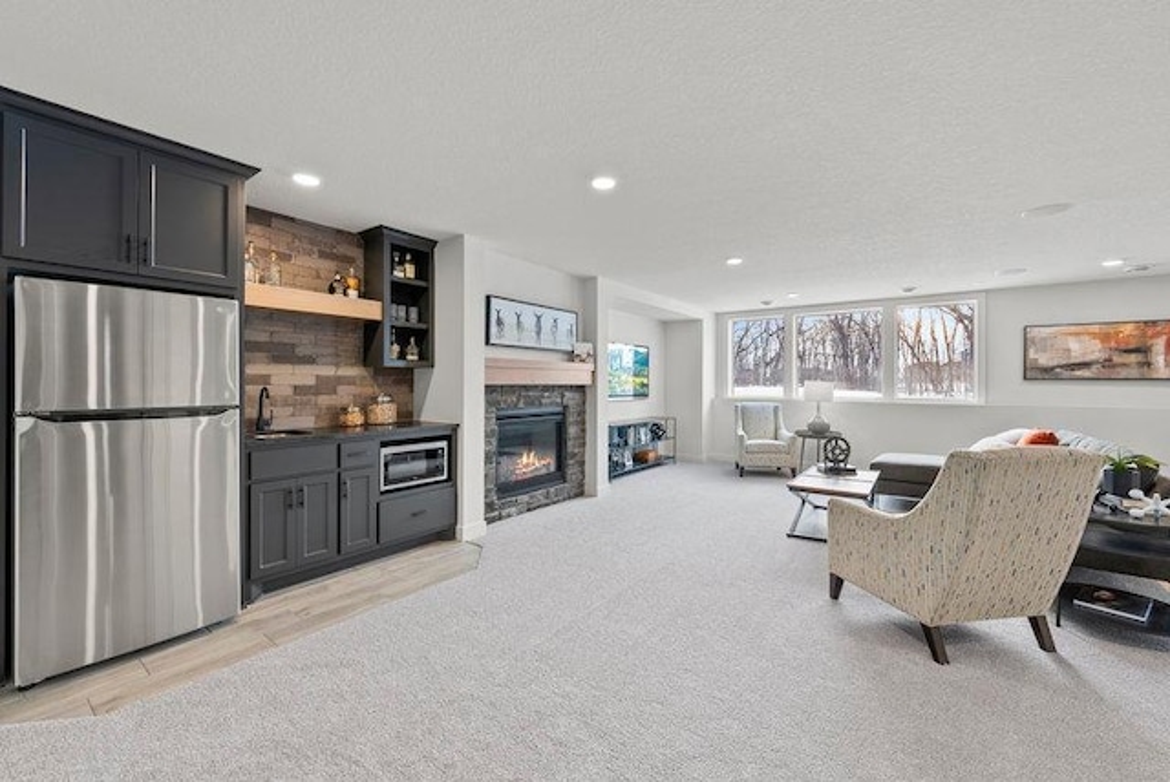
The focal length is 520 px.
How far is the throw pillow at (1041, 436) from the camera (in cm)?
409.8
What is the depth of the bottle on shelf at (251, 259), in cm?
335.2
